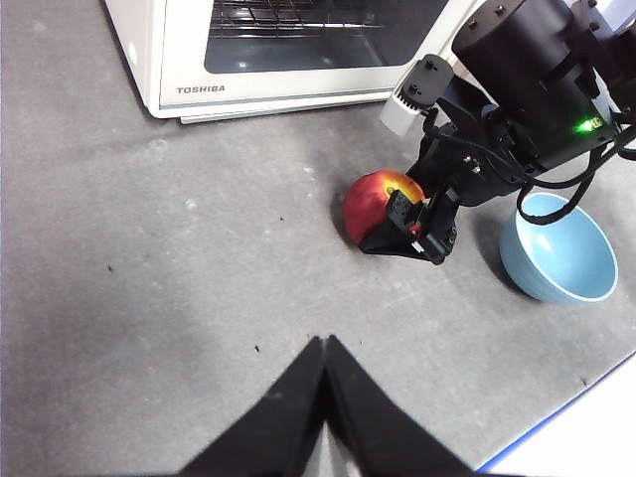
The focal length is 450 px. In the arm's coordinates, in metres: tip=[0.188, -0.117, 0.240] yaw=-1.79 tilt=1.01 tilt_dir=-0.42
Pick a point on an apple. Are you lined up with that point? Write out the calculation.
Apple: at (370, 197)
Going straight down, the gripper lands at: (224, 476)
Offset right in the picture: about 0.089 m
Offset up in the picture: about 0.206 m
Picture right, in the arm's axes = (cos(yaw), sin(yaw)) = (cos(-1.79), sin(-1.79)) = (-0.217, -0.976)
Picture up, in the arm's axes = (-sin(yaw), cos(yaw)) = (0.976, -0.217)
Move = offset right * picture right + offset up * picture up = 0.089 * (-0.217, -0.976) + 0.206 * (0.976, -0.217) = (0.182, -0.132) m
Goal = tip + move = (0.188, -0.117) + (0.182, -0.132) = (0.370, -0.249) m
Distance to move = sqrt(0.182^2 + (-0.132)^2) = 0.225 m
Lined up (within 0.02 m)? 0.225 >= 0.02, so no
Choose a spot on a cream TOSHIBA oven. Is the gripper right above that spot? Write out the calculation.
Cream TOSHIBA oven: at (190, 51)
Going straight down, the gripper lands at: (224, 476)
Offset right in the picture: about -0.073 m
Offset up in the picture: about 0.268 m
Picture right, in the arm's axes = (cos(yaw), sin(yaw)) = (cos(-1.79), sin(-1.79)) = (-0.217, -0.976)
Picture up, in the arm's axes = (-sin(yaw), cos(yaw)) = (0.976, -0.217)
Move = offset right * picture right + offset up * picture up = -0.073 * (-0.217, -0.976) + 0.268 * (0.976, -0.217) = (0.277, 0.013) m
Goal = tip + move = (0.188, -0.117) + (0.277, 0.013) = (0.465, -0.104) m
Distance to move = sqrt(0.277^2 + 0.013^2) = 0.277 m
Lined up (within 0.02 m)? 0.277 >= 0.02, so no
